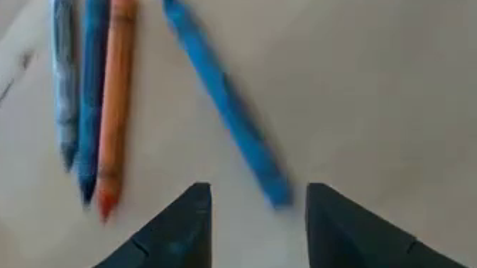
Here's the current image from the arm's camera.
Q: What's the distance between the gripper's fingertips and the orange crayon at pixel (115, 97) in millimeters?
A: 91
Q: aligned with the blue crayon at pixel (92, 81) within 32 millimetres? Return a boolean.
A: false
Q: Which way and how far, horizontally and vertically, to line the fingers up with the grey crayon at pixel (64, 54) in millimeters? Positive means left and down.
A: (74, -19)
